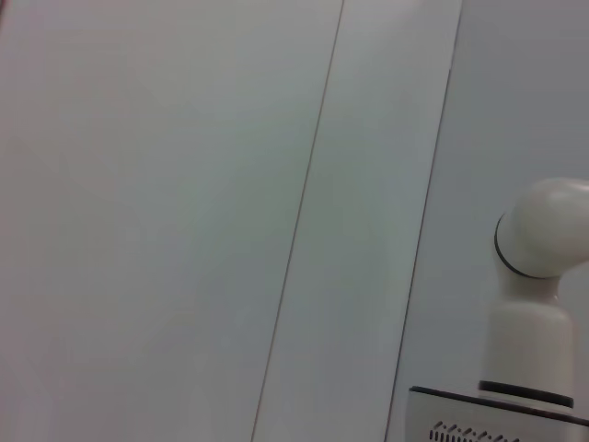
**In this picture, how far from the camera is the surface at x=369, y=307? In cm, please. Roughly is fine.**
85 centimeters

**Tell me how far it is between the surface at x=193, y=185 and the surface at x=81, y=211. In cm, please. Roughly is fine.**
12 centimeters

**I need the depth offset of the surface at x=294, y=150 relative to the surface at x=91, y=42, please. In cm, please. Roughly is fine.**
22 centimeters

